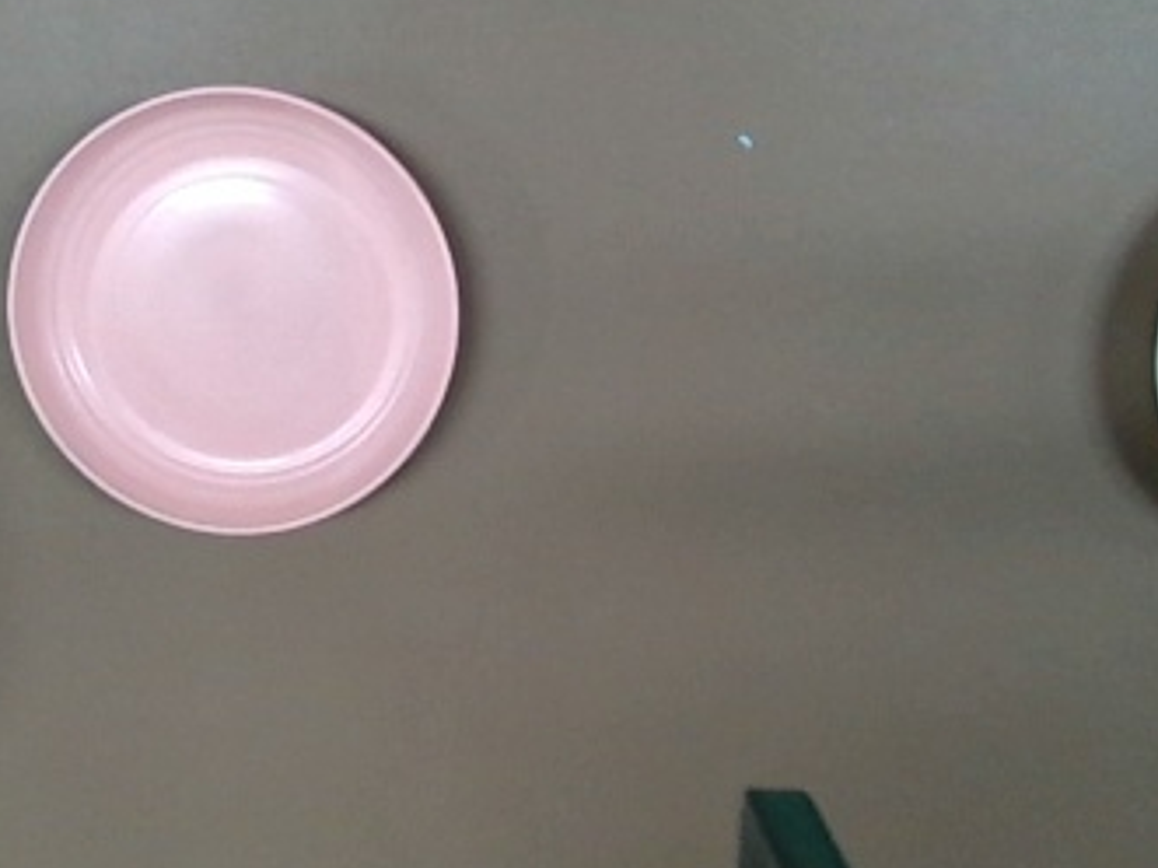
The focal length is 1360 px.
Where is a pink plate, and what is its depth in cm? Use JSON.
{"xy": [232, 313], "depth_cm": 61.6}
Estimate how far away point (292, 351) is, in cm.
61.8
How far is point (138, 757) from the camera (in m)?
0.657
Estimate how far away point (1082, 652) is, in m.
0.631
